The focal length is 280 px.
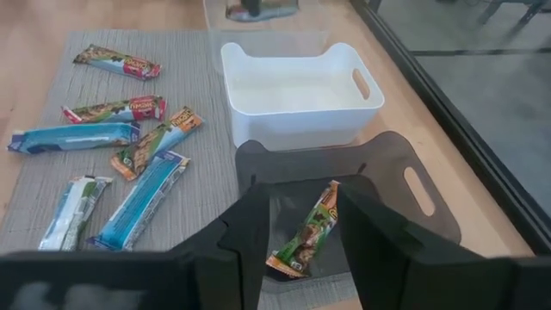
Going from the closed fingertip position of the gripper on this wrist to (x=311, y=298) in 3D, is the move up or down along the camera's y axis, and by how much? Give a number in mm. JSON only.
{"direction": "down", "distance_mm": 122}

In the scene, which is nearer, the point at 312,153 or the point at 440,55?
the point at 312,153

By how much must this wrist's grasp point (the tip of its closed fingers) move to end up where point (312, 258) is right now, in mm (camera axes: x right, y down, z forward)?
(27, 85, 170)

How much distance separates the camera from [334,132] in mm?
365

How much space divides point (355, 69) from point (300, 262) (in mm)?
291

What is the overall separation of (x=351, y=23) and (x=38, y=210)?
0.673 metres

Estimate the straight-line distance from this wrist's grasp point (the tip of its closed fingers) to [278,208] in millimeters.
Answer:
220

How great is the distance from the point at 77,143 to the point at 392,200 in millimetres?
373

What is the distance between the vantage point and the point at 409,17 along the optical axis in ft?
9.279

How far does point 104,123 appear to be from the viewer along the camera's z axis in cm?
33.9

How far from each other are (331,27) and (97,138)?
1.723ft

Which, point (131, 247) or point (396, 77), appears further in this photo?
point (396, 77)

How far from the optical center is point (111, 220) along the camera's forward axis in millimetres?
271

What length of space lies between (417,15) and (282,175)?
329.9cm

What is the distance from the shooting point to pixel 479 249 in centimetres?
34.1

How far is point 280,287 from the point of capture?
270mm

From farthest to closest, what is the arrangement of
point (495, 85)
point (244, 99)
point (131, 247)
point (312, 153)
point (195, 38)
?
point (495, 85), point (195, 38), point (244, 99), point (312, 153), point (131, 247)

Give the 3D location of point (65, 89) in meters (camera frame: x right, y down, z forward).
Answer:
(-0.292, -0.092, 0.385)

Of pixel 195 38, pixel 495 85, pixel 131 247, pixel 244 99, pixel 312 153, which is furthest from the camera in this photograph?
pixel 495 85

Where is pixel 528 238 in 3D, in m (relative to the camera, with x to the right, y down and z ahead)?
(0.331, 0.108, 0.359)

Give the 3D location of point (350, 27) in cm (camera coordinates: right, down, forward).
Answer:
(17.7, -29.8, 64.1)

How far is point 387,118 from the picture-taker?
466 mm

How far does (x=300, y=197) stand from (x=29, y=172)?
0.995 feet

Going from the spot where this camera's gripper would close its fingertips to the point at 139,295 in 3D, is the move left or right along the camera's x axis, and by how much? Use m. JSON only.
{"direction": "left", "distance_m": 0.028}

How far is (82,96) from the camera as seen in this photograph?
1.253ft

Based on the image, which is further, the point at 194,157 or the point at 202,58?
the point at 202,58

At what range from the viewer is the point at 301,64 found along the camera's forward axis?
0.434 metres
